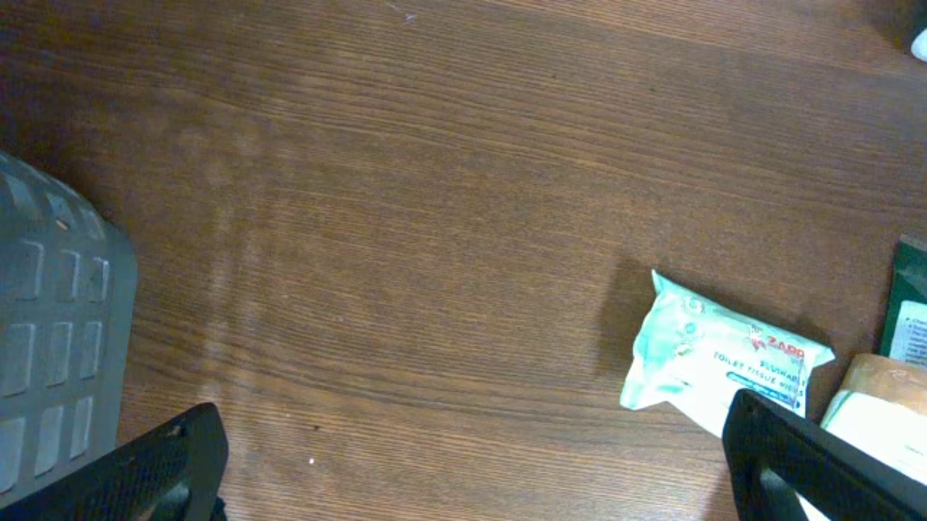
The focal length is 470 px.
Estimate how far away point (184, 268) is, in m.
0.287
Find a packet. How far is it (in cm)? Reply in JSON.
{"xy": [710, 352], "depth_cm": 26.5}
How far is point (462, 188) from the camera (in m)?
0.304
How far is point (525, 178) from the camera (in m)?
0.308
